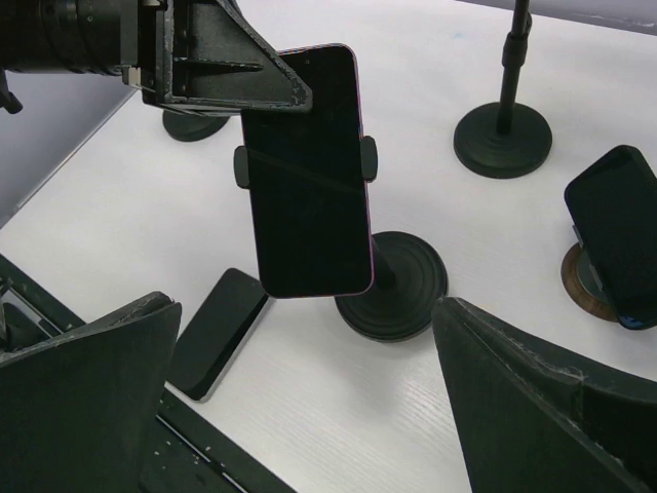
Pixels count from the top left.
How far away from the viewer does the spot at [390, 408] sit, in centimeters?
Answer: Seen from the camera, the spot at [390, 408] lies at a depth of 42.9 cm.
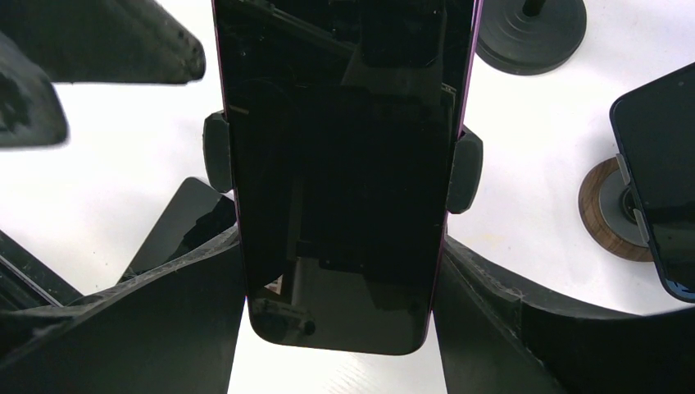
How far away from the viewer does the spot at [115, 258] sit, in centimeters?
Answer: Seen from the camera, the spot at [115, 258] lies at a depth of 33.9 cm.
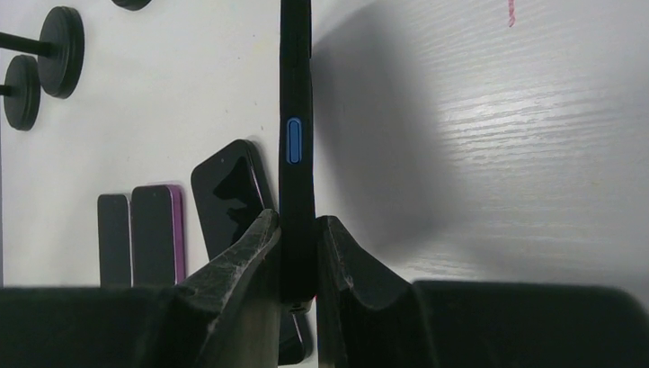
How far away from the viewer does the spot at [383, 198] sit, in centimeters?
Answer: Seen from the camera, the spot at [383, 198] lies at a depth of 20.8 cm.
